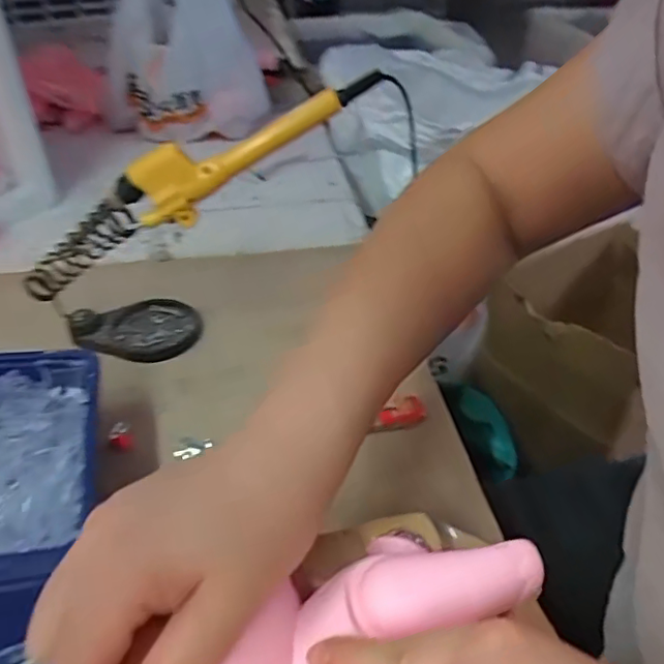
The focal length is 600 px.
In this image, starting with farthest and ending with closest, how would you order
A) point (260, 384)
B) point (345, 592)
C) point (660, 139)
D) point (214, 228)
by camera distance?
point (214, 228) > point (260, 384) > point (660, 139) > point (345, 592)

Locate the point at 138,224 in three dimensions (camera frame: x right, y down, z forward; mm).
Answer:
(-134, -74, 411)

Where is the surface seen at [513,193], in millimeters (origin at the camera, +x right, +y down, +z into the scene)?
(101, -77, 332)

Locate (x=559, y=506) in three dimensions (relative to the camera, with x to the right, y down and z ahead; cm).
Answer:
(17.6, 13.5, 46.2)

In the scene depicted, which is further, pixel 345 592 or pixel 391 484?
pixel 391 484

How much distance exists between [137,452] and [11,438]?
0.240ft

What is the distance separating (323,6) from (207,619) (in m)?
2.676

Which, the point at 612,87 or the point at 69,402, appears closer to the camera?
the point at 612,87

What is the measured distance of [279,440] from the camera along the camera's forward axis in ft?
0.700

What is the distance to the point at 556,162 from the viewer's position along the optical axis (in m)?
0.326

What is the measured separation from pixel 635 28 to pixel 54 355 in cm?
34.3

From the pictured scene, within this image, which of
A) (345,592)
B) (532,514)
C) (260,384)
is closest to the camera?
(345,592)

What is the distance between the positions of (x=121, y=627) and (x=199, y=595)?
0.024 meters

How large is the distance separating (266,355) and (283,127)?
155 millimetres

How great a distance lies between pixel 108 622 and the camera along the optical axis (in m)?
0.184

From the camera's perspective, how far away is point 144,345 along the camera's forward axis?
449mm

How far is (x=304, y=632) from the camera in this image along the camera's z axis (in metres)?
0.215

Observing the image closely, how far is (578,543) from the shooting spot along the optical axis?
450 millimetres

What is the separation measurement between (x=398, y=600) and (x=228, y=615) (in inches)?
2.34

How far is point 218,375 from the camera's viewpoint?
41.8 centimetres

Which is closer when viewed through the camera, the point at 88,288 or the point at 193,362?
the point at 193,362

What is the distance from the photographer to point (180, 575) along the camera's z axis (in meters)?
0.190

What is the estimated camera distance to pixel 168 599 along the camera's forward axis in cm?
18.8
